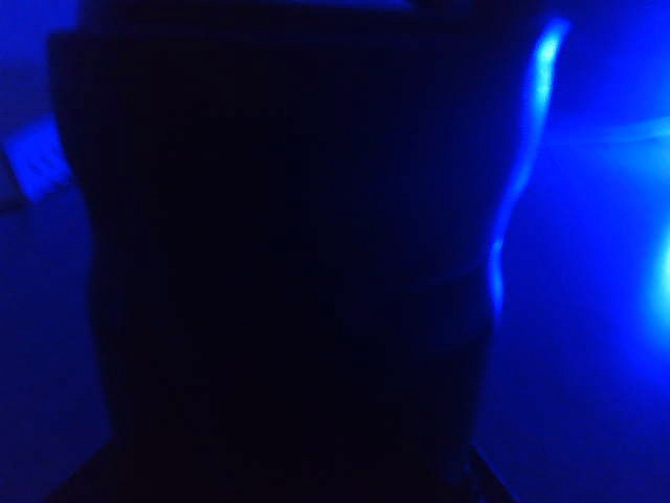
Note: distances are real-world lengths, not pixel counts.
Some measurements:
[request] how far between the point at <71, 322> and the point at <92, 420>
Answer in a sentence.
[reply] Between the point at <71, 322> and the point at <92, 420>, the distance is 127 millimeters.
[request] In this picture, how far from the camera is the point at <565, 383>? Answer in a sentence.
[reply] The camera is separated from the point at <565, 383> by 378 millimeters.
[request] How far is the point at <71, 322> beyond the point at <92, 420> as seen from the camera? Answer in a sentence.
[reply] Relative to the camera, the point at <71, 322> is deeper than the point at <92, 420> by 95 millimeters.
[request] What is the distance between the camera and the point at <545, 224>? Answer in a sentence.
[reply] The camera is separated from the point at <545, 224> by 690 millimeters.
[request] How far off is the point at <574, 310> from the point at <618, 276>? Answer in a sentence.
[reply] The distance of the point at <618, 276> from the point at <574, 310> is about 120 millimeters.
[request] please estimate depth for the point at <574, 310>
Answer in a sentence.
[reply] The camera is separated from the point at <574, 310> by 481 millimeters.
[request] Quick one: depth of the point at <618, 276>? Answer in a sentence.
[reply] The distance between the lens and the point at <618, 276> is 557 millimeters.
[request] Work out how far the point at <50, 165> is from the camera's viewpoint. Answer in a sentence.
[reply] The point at <50, 165> appears at a camera distance of 687 millimeters.
